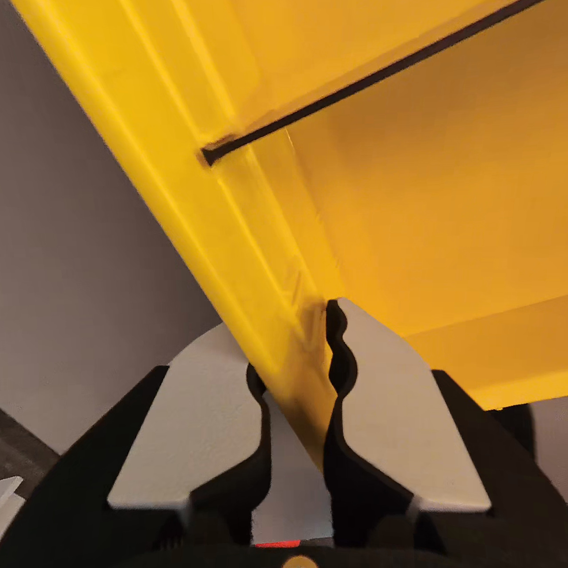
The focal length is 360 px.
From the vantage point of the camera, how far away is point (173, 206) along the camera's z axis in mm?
79

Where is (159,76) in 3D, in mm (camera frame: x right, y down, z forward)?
(-27, -45, 87)

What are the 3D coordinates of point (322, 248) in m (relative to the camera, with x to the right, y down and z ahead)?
(0.018, -0.015, 0.162)

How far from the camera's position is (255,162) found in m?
0.119

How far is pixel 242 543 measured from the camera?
0.265m

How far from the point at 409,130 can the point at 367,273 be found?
0.213ft

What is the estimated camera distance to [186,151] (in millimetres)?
88

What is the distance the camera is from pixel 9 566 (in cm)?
5.1

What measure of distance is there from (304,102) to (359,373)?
0.070m

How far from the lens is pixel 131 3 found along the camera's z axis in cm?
8.5

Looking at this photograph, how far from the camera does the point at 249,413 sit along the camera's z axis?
0.255ft

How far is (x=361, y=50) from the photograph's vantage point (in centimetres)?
14.1

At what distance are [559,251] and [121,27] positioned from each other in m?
0.186

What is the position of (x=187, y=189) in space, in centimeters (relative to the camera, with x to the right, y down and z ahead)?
(-2.1, -2.0, 8.4)

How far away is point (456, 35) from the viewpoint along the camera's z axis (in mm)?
81

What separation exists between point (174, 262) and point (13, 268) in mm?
99

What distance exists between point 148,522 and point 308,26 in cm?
15.8
